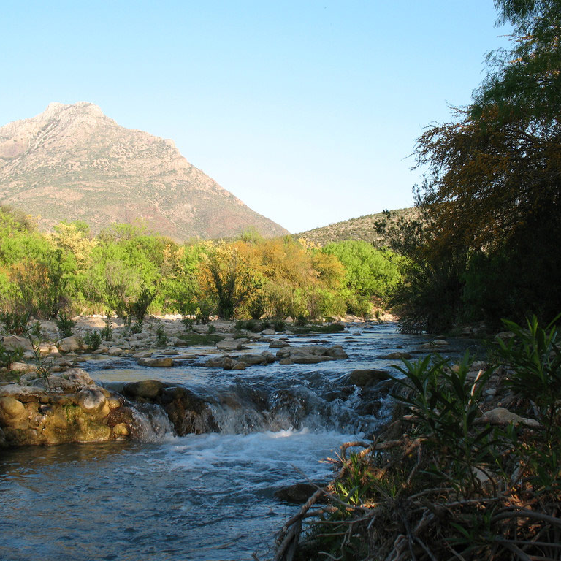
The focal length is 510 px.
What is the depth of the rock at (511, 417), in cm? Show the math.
Endpoints: (476, 419), (540, 424)
True size: about 39.9 cm
Size in the image = sqrt((540 - 476)^2 + (424 - 419)^2) = 64 px
Depth = focal length * true size / size in the image = 510 * 39.9 / 64 = 318.0 cm
